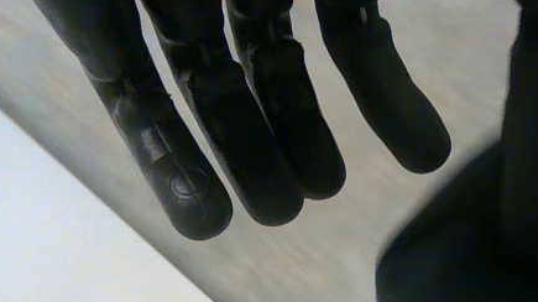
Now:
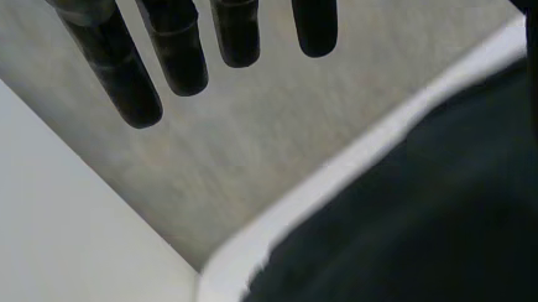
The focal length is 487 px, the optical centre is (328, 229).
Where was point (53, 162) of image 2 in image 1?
out of view
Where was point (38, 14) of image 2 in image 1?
[230, 238]
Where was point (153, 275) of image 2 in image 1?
out of view
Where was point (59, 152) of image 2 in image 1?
out of view
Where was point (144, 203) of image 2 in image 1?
out of view
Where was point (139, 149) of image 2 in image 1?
out of view
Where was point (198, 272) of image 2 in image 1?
out of view
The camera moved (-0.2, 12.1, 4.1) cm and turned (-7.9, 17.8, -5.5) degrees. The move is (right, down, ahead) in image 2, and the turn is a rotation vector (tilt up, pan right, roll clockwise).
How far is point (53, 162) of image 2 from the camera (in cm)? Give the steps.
Match in image 1: out of view, so can't triangulate
Estimated depth ≈ 46.3 cm
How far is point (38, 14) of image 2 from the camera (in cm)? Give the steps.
Match in image 1: (230, 238)
Lens distortion: small
Without the rotation = (230, 238) rotated by (7.9, -17.8, 5.5) degrees = (57, 148)
Parallax in y = 148 - 14 = 134 px
Pixels from centre = 148 - 229 = -81 px
Depth = (focal length · move down - pixels from centre · move ahead) / parallax = (487 · 12.1 - (-81) · 4.1) / 134 = (5892.7 - (-332.1)) / 134 = 6224.8 / 134 = 46.5 cm
